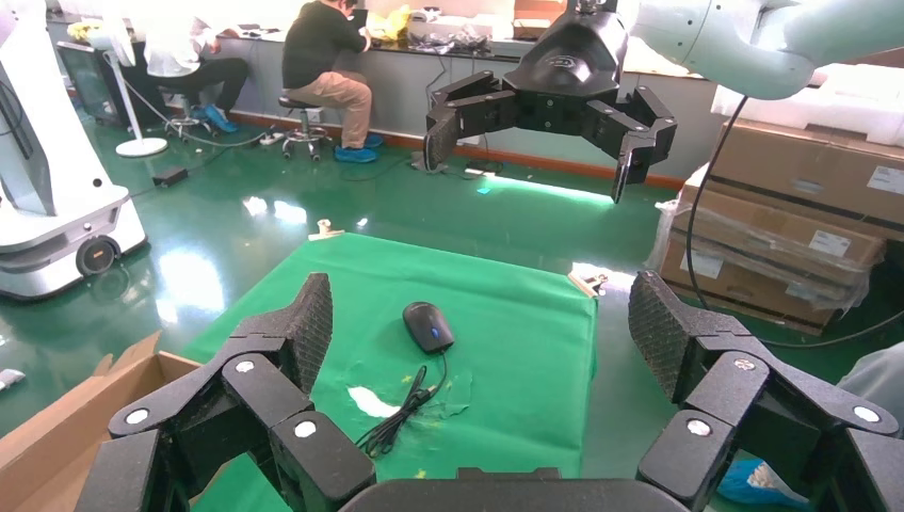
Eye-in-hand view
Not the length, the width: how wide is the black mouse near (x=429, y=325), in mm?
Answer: 63 mm.
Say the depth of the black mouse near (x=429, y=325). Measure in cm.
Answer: 73.2 cm.
